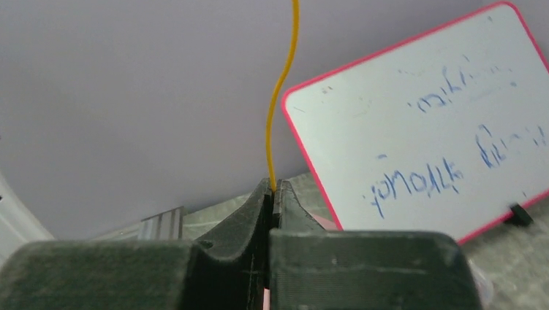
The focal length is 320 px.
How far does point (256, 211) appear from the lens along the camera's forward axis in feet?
0.327

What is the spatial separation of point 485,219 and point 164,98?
1.821ft

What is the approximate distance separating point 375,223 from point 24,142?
607 mm

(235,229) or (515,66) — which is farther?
(515,66)

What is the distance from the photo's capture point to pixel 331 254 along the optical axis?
3.2cm

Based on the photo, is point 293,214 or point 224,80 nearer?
point 293,214

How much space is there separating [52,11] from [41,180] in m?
0.315

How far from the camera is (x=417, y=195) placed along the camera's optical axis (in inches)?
17.30

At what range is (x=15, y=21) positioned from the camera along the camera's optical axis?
1.577 ft

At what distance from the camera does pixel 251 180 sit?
0.708m

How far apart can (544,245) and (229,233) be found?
532 mm

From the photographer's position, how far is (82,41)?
50.8 centimetres

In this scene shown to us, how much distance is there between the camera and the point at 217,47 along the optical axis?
551 millimetres

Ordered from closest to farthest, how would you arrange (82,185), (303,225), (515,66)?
1. (303,225)
2. (515,66)
3. (82,185)

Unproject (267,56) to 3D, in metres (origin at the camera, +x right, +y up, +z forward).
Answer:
(-0.013, 0.180, 0.575)

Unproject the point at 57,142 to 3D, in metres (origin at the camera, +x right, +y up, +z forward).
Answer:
(-0.390, 0.023, 0.585)

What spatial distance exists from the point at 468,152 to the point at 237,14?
426mm

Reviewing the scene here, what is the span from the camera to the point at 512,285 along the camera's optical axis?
39.9 centimetres

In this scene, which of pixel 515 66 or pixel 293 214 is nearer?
pixel 293 214

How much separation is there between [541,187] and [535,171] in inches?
1.03

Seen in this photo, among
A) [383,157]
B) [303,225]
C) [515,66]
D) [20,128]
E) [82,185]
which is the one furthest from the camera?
[82,185]

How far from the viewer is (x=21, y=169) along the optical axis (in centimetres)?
59.8

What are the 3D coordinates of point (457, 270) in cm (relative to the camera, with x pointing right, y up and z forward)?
(1.8, -1.2, 3.1)
